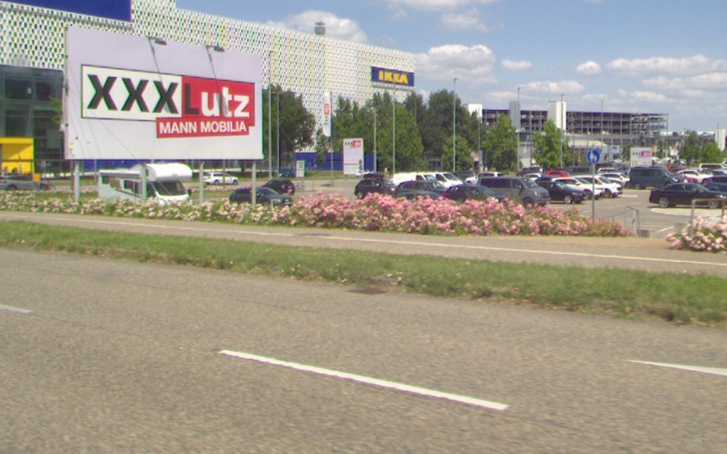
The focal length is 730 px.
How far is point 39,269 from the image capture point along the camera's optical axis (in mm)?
12118

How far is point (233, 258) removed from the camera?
472 inches

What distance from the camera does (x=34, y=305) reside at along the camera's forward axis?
9.04m

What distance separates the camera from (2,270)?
12192 millimetres

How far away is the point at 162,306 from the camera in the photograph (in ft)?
28.6

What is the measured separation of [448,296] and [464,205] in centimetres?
1083

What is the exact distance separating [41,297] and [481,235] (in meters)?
9.17

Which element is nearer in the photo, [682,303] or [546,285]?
[682,303]

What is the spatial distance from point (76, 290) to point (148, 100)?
60.7 feet

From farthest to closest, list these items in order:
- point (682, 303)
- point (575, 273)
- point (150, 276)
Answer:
point (150, 276) → point (575, 273) → point (682, 303)

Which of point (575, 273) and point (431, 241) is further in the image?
point (431, 241)

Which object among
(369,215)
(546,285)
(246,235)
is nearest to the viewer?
(546,285)

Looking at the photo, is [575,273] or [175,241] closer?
[575,273]

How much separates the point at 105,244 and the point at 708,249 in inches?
428

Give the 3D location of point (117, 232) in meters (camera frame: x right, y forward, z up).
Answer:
(-4.97, 15.94, -0.08)

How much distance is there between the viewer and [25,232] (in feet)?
54.3

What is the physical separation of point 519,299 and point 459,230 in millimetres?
7420

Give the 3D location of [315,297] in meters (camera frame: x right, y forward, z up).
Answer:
(-0.55, 9.27, -0.82)

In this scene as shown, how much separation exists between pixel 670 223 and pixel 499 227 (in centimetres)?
1937

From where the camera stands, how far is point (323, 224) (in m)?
17.7

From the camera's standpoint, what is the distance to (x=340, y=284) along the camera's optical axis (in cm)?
1024

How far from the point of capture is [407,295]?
930 cm

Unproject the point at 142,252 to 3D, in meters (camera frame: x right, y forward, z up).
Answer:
(-3.77, 13.46, -0.40)
